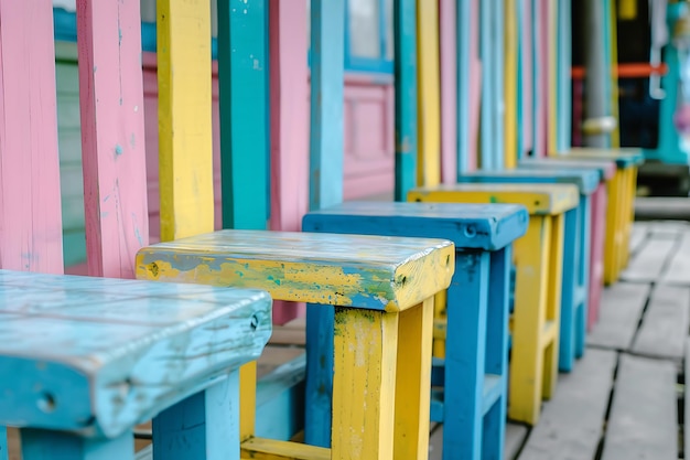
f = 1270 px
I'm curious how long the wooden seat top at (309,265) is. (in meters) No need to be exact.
Approximately 0.4 m
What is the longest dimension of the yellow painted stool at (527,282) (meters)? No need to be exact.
Approximately 0.4 m
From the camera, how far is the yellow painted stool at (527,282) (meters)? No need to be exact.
Approximately 2.3 m
